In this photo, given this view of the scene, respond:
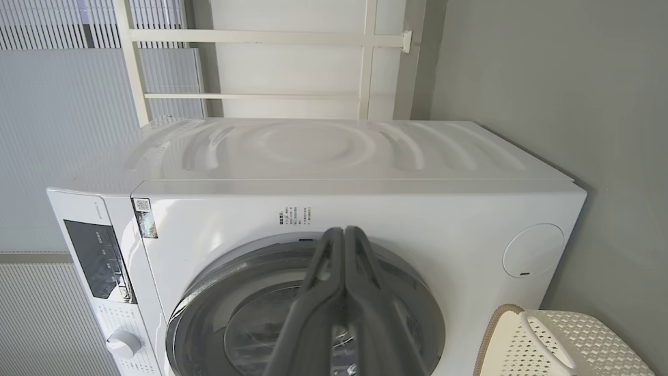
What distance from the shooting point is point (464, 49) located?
90.8cm

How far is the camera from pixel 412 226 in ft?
1.48

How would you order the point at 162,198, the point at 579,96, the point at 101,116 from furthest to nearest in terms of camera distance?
the point at 101,116
the point at 579,96
the point at 162,198

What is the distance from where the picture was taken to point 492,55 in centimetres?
77.6

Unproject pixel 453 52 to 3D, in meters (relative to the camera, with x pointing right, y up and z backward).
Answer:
(0.351, 0.397, -0.979)

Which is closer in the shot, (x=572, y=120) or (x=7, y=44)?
(x=572, y=120)

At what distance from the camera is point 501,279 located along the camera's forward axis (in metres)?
0.52

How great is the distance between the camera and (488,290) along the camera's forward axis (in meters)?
0.52

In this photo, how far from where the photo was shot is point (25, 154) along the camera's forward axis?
47.32 inches

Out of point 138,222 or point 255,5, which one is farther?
point 255,5

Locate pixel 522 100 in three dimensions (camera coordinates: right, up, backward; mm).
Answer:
(384, 179, -676)

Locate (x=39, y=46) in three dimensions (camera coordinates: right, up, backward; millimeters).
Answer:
(-967, 464, -1056)

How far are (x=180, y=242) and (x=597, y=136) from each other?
0.62 meters

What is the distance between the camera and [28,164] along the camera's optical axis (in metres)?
1.22

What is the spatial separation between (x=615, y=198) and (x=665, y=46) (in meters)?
0.21

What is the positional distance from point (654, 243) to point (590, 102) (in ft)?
0.74

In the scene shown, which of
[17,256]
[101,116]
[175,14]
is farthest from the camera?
[17,256]

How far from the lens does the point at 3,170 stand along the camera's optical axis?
1218mm

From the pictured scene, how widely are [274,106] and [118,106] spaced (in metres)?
0.55

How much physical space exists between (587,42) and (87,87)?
4.567 feet

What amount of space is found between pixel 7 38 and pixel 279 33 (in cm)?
89.1

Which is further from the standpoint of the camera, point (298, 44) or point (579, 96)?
point (298, 44)

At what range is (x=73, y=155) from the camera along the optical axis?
1.22 m
